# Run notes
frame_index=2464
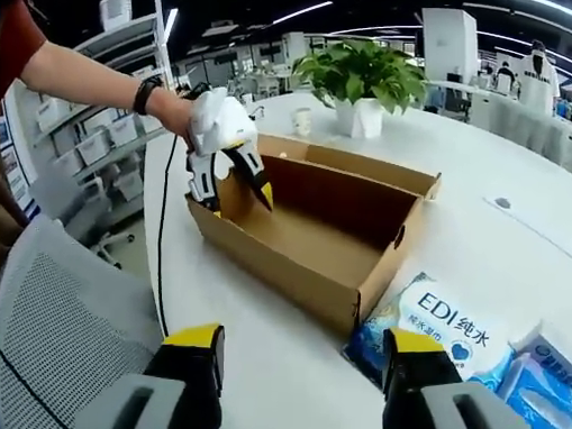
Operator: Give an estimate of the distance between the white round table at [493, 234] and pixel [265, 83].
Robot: Close to 5683 millimeters.
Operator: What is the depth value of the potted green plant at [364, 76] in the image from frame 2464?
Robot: Estimated at 525 millimeters.
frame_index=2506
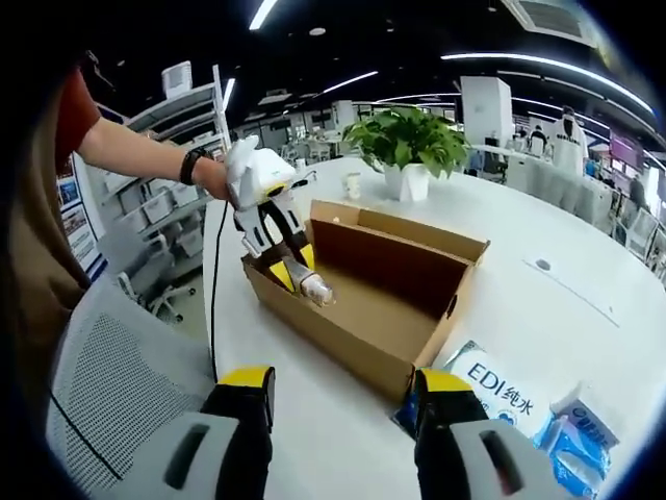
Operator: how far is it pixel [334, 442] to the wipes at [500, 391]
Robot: I get 163 millimeters.
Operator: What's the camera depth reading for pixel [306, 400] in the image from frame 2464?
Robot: Somewhere near 167 millimeters.
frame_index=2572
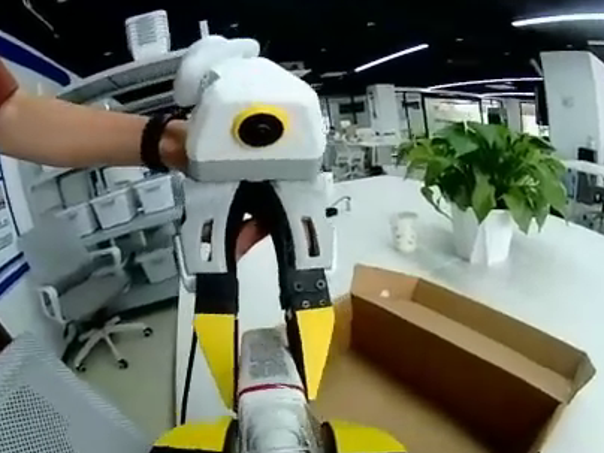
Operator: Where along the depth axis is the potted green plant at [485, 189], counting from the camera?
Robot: 476 millimeters, roughly.
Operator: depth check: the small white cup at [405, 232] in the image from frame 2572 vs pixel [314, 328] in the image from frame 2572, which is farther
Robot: The small white cup at [405, 232] in the image from frame 2572 is further away.
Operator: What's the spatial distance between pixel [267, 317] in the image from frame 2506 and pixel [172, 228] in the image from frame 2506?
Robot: About 2531 millimeters apart.
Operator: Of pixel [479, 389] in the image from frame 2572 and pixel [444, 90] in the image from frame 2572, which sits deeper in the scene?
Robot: pixel [444, 90] in the image from frame 2572
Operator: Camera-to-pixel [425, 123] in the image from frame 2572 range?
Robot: Its depth is about 5821 millimeters.
